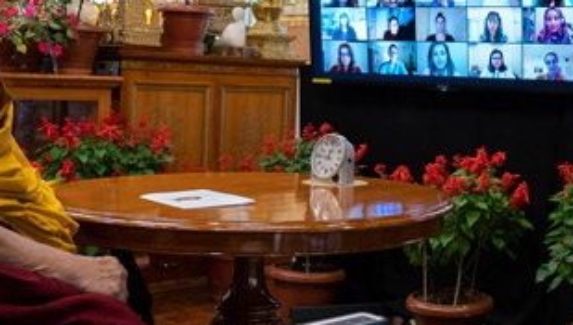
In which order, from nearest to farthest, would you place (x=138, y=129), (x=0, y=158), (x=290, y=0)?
(x=0, y=158) → (x=138, y=129) → (x=290, y=0)

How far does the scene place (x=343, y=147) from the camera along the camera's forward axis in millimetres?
2830

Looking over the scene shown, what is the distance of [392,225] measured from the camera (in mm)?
2125

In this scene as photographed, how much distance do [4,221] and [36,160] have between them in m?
2.61

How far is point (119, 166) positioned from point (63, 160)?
0.73ft

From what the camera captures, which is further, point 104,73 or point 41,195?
point 104,73

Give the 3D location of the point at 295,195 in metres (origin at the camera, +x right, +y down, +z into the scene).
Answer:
(0.02, 0.08, 2.53)

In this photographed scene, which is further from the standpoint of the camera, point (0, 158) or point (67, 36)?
point (67, 36)

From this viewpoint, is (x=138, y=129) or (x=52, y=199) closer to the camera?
(x=52, y=199)

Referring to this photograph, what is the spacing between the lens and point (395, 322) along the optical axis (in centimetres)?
445

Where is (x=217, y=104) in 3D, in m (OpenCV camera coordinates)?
(-0.31, -0.26, 4.66)

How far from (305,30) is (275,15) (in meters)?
1.12

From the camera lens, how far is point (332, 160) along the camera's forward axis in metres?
2.86

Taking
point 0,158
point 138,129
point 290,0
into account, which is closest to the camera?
point 0,158

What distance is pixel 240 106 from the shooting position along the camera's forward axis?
4758 mm

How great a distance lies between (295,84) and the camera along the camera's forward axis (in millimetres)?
4986

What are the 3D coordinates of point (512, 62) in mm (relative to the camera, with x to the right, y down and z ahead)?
(896, -398, 3926)

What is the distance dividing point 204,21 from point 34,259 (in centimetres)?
306

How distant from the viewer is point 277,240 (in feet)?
6.49

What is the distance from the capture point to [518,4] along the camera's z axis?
12.7 ft

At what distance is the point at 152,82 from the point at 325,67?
2.58 ft

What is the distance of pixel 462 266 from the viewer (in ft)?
12.7

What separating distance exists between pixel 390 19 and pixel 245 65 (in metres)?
0.78
